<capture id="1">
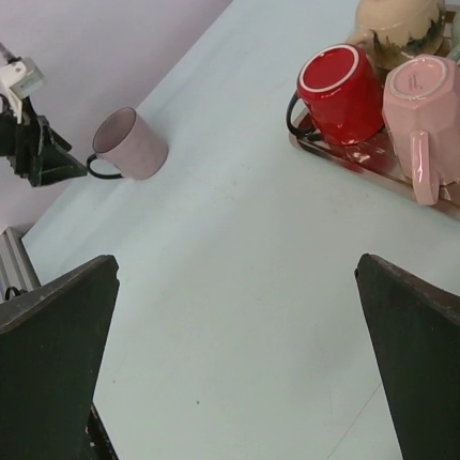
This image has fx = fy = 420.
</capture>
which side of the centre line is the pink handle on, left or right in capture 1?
right
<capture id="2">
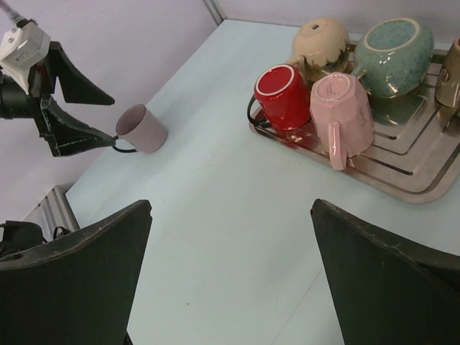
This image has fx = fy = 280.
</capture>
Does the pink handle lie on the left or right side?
right
